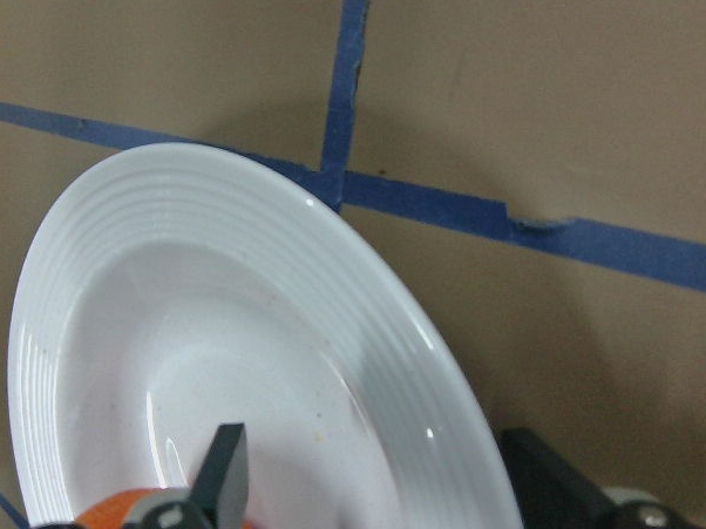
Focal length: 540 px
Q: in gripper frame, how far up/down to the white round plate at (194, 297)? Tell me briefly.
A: Shift 4.0 cm up.
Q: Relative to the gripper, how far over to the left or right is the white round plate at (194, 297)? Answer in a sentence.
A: The side-to-side move that centers the gripper on the white round plate at (194, 297) is 5.9 cm to the left.
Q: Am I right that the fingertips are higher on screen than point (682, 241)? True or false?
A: False.
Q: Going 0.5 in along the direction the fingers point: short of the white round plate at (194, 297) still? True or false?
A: True
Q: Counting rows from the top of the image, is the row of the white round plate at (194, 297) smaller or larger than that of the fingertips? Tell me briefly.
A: The row number is smaller for the white round plate at (194, 297).
